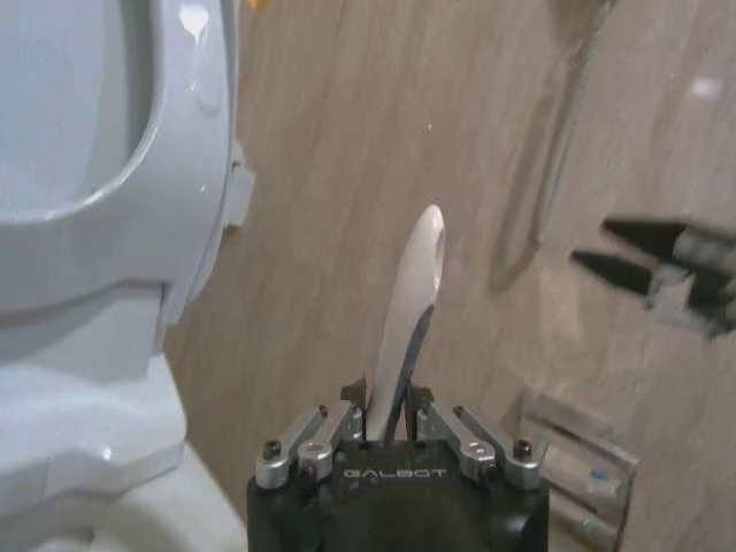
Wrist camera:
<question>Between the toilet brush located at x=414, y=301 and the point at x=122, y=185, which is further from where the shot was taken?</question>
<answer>point at x=122, y=185</answer>
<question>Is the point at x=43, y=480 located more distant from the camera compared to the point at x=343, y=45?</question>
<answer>No.</answer>
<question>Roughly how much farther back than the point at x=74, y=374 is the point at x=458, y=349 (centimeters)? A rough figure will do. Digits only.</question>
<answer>27</answer>
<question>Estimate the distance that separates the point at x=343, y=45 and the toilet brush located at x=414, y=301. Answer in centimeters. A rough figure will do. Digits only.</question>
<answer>63</answer>
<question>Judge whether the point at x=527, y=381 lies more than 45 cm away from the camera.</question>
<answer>Yes.</answer>
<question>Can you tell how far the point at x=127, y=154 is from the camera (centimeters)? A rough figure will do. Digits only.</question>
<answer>33</answer>
